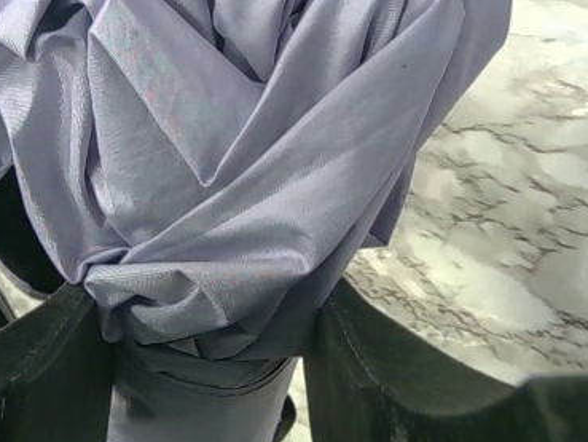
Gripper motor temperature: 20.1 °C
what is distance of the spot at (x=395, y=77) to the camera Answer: 9.7cm
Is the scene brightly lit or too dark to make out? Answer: The scene is brightly lit and easy to make out.
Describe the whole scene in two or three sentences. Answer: A bunched-up piece of pale lavender-grey fabric fills much of the view, with many folds and creases. Dark gripper parts are visible along the lower edge of the photo. Behind the fabric is a pale surface with a dark-veined, marble-like pattern.
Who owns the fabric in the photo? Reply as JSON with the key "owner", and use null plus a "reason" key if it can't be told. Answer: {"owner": null, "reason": "The photo does not show who owns the fabric."}
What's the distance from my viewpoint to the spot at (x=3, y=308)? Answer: 58.6cm
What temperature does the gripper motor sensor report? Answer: The gripper motor sensor reports 20.1 °C.
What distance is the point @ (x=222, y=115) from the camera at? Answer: 9.8cm
